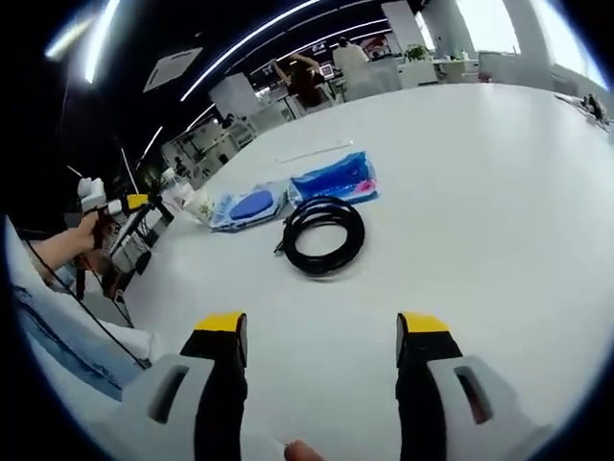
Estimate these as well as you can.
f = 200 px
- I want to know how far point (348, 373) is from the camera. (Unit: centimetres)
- 13 cm, roughly.
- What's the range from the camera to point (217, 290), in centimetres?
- Approximately 26 cm.
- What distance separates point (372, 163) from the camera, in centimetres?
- Depth: 33 cm.
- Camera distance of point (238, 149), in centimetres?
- Somewhere near 393 cm.
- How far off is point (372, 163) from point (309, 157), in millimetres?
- It's about 193 mm.
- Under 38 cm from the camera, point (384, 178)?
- yes
